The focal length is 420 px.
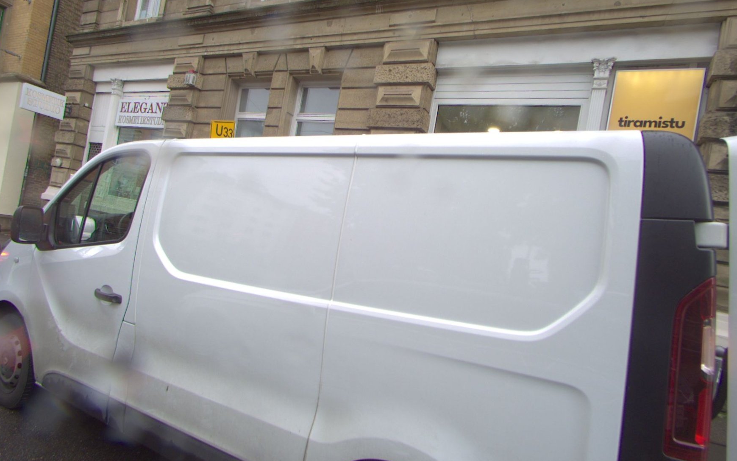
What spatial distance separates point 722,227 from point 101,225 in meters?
2.85

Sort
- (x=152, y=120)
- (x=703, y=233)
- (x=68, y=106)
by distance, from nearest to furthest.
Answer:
1. (x=703, y=233)
2. (x=152, y=120)
3. (x=68, y=106)

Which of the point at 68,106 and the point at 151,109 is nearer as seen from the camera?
the point at 151,109

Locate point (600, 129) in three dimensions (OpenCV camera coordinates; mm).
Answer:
(676, -281, 1234)

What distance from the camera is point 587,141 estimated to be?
54.8 inches

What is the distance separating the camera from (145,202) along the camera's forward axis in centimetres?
229

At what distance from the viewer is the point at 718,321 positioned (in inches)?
46.0

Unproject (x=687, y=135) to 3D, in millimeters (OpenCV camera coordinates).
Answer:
(911, -260, 1212)

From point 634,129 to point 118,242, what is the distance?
2.63 meters

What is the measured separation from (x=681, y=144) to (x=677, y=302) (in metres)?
0.43

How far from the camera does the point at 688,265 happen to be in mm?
1147

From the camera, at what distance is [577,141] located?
1192mm

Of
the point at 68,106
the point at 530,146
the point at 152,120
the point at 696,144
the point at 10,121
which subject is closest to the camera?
the point at 696,144

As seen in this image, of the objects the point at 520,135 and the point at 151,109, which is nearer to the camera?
the point at 520,135

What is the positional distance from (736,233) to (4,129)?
17.5 m

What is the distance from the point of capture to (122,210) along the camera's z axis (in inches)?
89.6

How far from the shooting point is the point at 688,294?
108cm

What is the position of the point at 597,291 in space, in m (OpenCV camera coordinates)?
(0.70, 0.18, 1.28)

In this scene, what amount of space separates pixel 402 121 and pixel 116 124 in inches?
442

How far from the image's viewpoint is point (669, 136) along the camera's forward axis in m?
1.24

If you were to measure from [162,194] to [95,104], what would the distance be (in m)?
11.4

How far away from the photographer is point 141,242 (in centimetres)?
225

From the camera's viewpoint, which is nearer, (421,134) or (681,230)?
(681,230)
